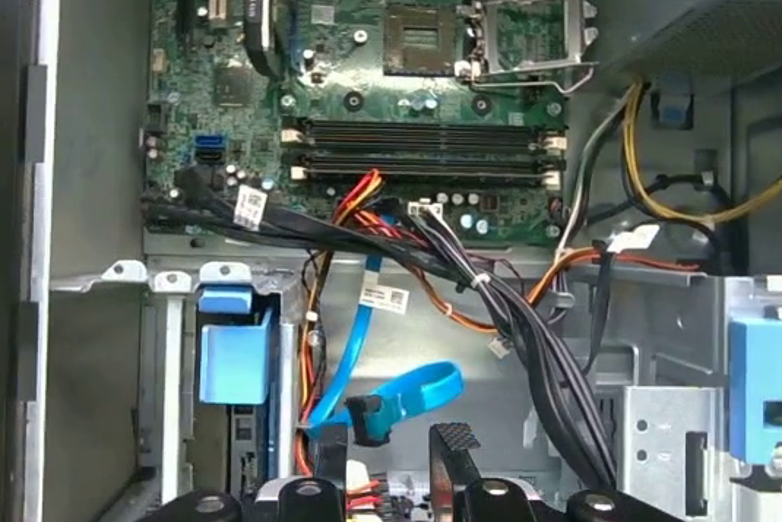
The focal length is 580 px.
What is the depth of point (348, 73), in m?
0.339
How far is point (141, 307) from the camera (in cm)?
34.6
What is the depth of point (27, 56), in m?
0.183
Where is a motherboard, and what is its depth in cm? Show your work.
Pixel: (355, 22)
Edges: (152, 35), (565, 60)
Size in the image = √((565 - 152)² + (60 - 35)²) = 414 px
Actual size ≈ 24.0 cm
Distance = focal length × actual size / size in the image = 580 × 24.0 / 414 = 33.6 cm
